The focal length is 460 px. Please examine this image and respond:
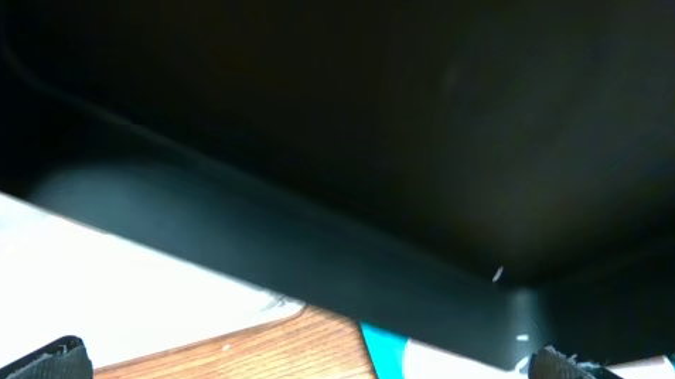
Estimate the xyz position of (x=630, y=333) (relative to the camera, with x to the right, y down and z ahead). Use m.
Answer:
(0.148, 0.073, 0.238)

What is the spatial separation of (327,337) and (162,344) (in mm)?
123

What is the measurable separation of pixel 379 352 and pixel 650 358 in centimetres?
14.8

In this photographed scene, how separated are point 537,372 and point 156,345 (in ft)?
0.995

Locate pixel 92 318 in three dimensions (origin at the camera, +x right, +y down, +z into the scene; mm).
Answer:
(-187, 99, 337)

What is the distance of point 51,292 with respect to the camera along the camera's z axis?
35.0 centimetres

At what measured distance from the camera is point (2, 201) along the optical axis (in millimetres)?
422

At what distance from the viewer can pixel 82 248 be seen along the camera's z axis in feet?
1.477

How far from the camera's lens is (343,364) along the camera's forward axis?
1.003 ft

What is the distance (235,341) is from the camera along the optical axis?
1.102 ft

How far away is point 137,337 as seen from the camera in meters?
0.323

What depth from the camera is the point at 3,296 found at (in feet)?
1.052

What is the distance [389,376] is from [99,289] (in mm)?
245

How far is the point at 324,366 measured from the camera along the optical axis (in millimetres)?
306

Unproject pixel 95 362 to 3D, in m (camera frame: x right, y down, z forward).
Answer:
(-0.177, 0.127, 0.322)

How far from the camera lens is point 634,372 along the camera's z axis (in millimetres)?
238
